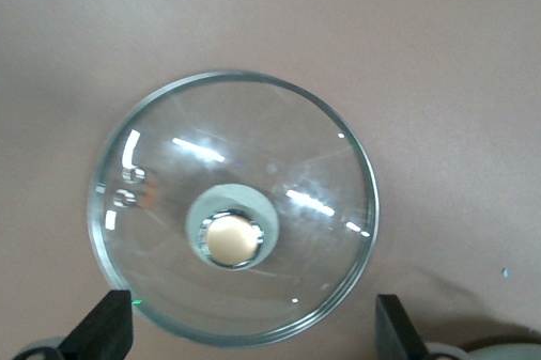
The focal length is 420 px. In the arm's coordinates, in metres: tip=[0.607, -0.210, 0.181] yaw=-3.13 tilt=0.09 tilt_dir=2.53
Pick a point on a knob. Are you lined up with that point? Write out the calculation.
Knob: pixel (232, 236)
Spot straight below the gripper: (252, 222)
Offset right in the picture ~ -0.013 m
Offset up in the picture ~ -0.009 m
Picture right, in the arm's axes = (cos(yaw), sin(yaw)) = (cos(-3.13), sin(-3.13)) = (-1.000, -0.012)
Picture up, in the arm's axes = (-sin(yaw), cos(yaw)) = (0.012, -1.000)
Move = offset right * picture right + offset up * picture up = -0.013 * (-1.000, -0.012) + (-0.009) * (0.012, -1.000) = (0.013, 0.009) m
New position = tip + move = (0.607, -0.210) + (0.013, 0.009) = (0.620, -0.201) m
Length of the move = sqrt(0.013**2 + 0.009**2) = 0.016 m
Lined up (within 0.02 m)? 0.016 < 0.02, so yes
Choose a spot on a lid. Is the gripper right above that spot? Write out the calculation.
Lid: pixel (288, 167)
Spot straight below the gripper: (252, 222)
Offset right in the picture ~ 0.032 m
Offset up in the picture ~ 0.029 m
Picture right, in the arm's axes = (cos(yaw), sin(yaw)) = (cos(-3.13), sin(-3.13)) = (-1.000, -0.012)
Picture up, in the arm's axes = (-sin(yaw), cos(yaw)) = (0.012, -1.000)
Move = offset right * picture right + offset up * picture up = 0.032 * (-1.000, -0.012) + 0.029 * (0.012, -1.000) = (-0.032, -0.029) m
New position = tip + move = (0.607, -0.210) + (-0.032, -0.029) = (0.575, -0.239) m
Length of the move = sqrt((-0.032)**2 + (-0.029)**2) = 0.043 m
Lined up (within 0.02 m)? 0.043 >= 0.02, so no
